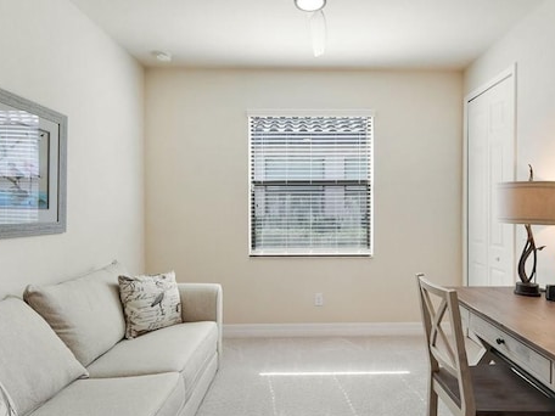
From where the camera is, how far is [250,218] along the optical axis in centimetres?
398

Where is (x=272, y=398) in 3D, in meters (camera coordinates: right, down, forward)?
(-0.03, 1.25, 2.63)

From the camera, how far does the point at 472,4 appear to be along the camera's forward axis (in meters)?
2.63

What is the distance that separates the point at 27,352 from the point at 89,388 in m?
0.30

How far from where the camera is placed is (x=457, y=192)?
3.85 metres

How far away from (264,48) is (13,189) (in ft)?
6.99

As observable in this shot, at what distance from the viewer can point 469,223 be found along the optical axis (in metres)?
3.70

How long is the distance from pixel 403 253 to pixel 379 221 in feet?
1.29

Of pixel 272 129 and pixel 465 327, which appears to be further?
pixel 272 129

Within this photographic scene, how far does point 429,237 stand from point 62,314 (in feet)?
10.2

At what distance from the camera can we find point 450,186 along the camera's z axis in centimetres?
386

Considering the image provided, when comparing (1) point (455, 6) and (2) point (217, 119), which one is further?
(2) point (217, 119)

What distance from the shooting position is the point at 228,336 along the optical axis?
13.0 ft

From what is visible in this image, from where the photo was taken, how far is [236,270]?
397cm

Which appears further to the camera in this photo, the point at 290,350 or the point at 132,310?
the point at 290,350

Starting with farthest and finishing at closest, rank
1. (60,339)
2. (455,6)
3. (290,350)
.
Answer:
1. (290,350)
2. (455,6)
3. (60,339)

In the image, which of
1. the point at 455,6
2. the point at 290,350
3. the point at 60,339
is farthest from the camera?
the point at 290,350

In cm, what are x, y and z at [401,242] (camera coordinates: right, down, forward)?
(121, 34, 387)

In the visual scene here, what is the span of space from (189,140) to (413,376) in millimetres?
2865

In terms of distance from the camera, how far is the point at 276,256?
396 cm

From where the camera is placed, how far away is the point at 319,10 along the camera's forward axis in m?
1.98

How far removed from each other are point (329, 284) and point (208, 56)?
2354mm

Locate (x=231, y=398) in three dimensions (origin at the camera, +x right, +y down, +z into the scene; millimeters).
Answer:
(-291, 1244, 2648)
